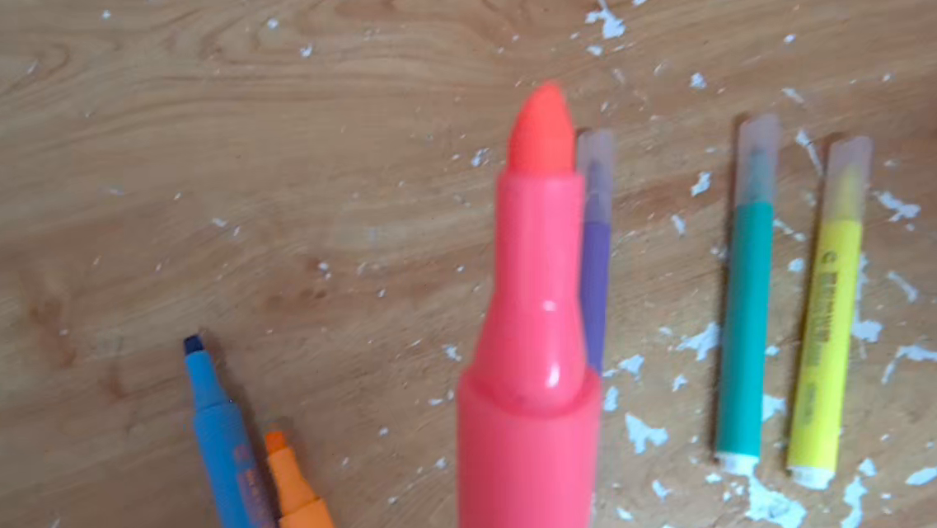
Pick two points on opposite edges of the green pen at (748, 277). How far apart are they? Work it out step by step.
Physical span ≈ 13.3 cm
Endpoints: (736, 474), (759, 117)
Span in pixels = √((759 − 736)² + (474 − 117)²) = 358 px
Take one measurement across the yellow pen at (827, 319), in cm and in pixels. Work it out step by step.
Physical span ≈ 13.4 cm
Endpoints: (808, 488), (849, 140)
Span in pixels = √((849 − 808)² + (488 − 140)²) = 350 px
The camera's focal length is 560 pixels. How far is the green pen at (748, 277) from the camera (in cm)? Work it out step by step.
Depth = focal length × physical span / span in pixels = 560 × 13.3 / 358 = 20.8 cm
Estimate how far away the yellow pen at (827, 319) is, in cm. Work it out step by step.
Depth = focal length × physical span / span in pixels = 560 × 13.4 / 350 = 21.4 cm
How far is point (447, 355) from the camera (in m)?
0.208
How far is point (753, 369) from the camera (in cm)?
20.7
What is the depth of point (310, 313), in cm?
20.6
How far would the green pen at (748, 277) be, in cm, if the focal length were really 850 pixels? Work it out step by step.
Depth = focal length × physical span / span in pixels = 850 × 13.3 / 358 = 31.6 cm
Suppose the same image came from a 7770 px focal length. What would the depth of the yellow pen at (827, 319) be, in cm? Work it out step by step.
Depth = focal length × physical span / span in pixels = 7770 × 13.4 / 350 = 297.5 cm
